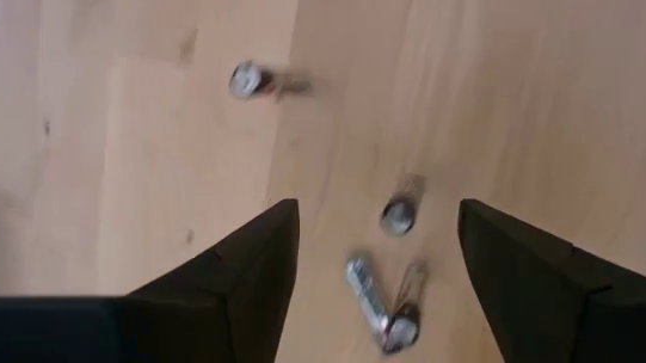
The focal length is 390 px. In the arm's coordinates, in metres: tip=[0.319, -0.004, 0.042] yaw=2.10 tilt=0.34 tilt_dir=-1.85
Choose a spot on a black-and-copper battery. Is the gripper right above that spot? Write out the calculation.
Black-and-copper battery: at (401, 208)
Going straight down, the gripper lands at: (404, 187)
Offset right in the picture ≈ -0.002 m
Offset up in the picture ≈ -0.009 m
Picture right, in the arm's axes = (cos(yaw), sin(yaw)) = (cos(2.10), sin(2.10)) = (-0.505, 0.863)
Picture up, in the arm's axes = (-sin(yaw), cos(yaw)) = (-0.863, -0.505)
Move = offset right × picture right + offset up × picture up = -0.002 × (-0.505, 0.863) + (-0.009) × (-0.863, -0.505) = (0.009, 0.003) m
New position = tip + move = (0.319, -0.004) + (0.009, 0.003) = (0.328, -0.001) m
Distance to move = √(0.009² + 0.003²) = 0.009 m
Lined up (within 0.02 m)? 0.009 < 0.02, so yes
